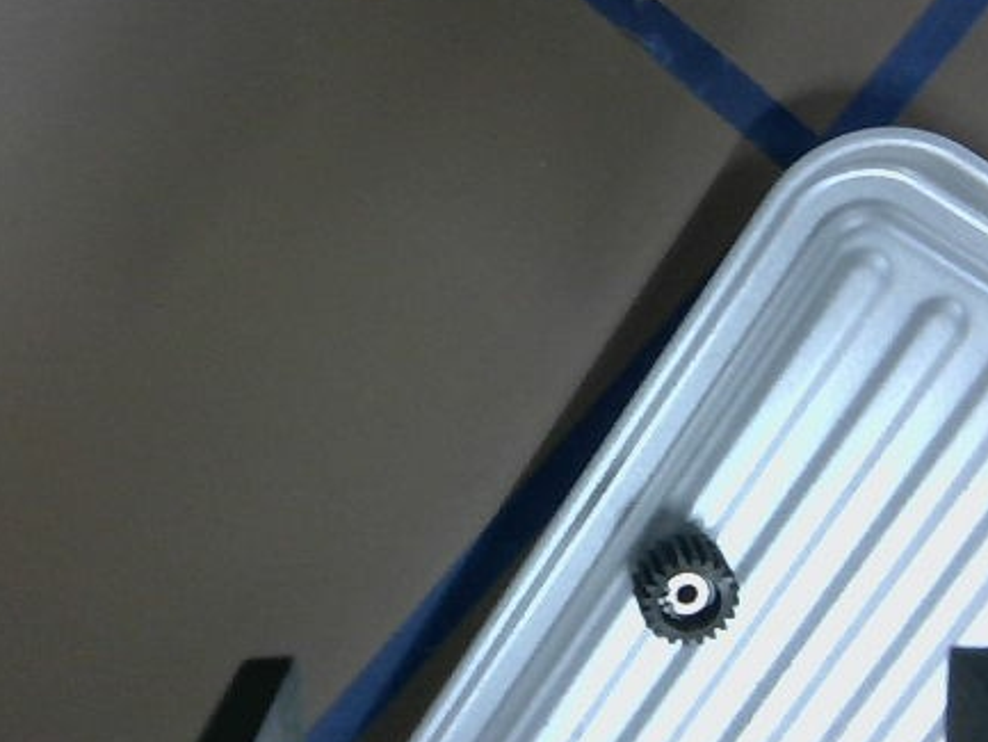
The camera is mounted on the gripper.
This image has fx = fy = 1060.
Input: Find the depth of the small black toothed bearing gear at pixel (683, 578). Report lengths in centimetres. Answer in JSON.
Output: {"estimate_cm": 22.5}
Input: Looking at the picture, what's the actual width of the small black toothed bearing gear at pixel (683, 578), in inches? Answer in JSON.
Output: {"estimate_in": 0.8}
